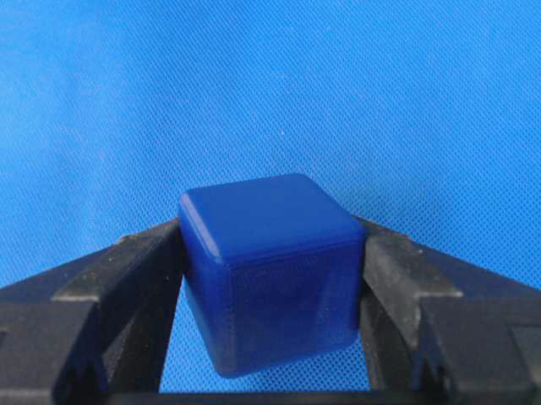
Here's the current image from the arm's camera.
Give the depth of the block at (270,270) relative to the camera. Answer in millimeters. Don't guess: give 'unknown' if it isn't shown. 124 millimeters
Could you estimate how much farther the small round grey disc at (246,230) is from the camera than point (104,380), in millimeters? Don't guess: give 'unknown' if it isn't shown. unknown
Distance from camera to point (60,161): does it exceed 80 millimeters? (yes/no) yes
